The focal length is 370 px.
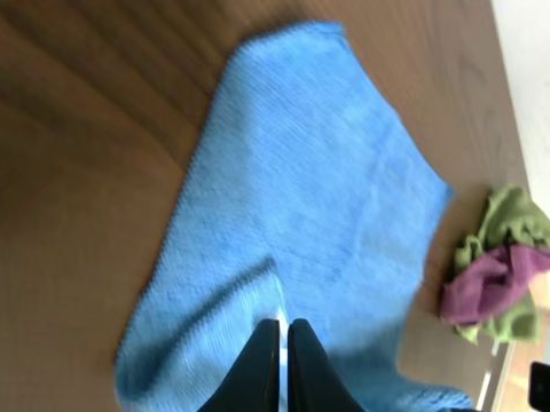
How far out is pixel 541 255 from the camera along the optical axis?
547mm

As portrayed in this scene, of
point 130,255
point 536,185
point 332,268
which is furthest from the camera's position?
point 536,185

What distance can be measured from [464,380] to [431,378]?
24.4 cm

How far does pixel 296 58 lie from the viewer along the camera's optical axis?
19.8 centimetres

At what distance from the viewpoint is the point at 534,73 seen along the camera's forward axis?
20.16 inches

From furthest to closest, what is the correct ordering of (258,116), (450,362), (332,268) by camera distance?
(450,362) → (332,268) → (258,116)

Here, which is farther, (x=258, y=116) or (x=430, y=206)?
(x=430, y=206)

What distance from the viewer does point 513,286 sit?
0.499 metres

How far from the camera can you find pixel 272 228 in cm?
20.9

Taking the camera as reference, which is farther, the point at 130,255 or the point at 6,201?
the point at 130,255

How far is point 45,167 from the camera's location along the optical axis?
0.403ft

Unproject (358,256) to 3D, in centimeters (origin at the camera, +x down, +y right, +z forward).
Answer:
(3.9, 6.4, 28.6)

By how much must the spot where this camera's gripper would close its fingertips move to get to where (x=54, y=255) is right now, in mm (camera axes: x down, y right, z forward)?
(-17, -77, 35)

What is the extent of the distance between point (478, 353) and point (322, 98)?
0.765 m

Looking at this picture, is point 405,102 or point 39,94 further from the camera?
point 405,102

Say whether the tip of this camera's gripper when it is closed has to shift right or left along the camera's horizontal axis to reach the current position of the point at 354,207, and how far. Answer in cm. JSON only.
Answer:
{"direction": "right", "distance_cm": 5.7}

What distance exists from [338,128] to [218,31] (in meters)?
0.104

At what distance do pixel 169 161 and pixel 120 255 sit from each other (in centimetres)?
4.2

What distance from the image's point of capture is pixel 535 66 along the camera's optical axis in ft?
1.643

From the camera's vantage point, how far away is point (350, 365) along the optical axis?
1.006 ft

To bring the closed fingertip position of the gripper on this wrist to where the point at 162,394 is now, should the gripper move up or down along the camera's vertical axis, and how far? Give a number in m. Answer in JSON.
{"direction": "down", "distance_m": 0.051}

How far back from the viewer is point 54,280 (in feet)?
0.431

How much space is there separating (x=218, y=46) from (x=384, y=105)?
15.3cm

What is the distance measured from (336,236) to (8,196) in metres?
0.190

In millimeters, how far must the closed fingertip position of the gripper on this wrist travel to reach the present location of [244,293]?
103

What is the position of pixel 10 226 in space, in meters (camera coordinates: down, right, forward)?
(0.006, -0.084, 0.119)

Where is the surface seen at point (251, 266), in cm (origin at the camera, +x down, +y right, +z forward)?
(3.2, -1.3, 20.1)
